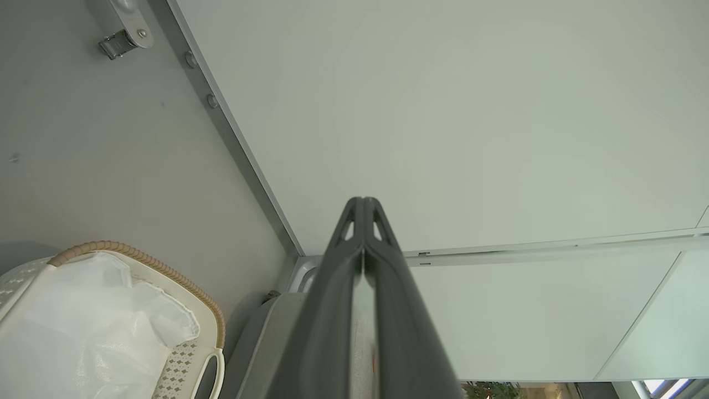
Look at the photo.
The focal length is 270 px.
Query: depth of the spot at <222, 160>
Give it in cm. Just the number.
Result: 75.8
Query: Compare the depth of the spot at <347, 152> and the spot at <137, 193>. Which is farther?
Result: spot at <347, 152>
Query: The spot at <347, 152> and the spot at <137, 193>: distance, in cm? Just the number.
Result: 46.1
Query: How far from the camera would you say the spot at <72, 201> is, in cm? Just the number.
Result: 40.2
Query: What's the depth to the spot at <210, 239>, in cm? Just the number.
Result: 67.7
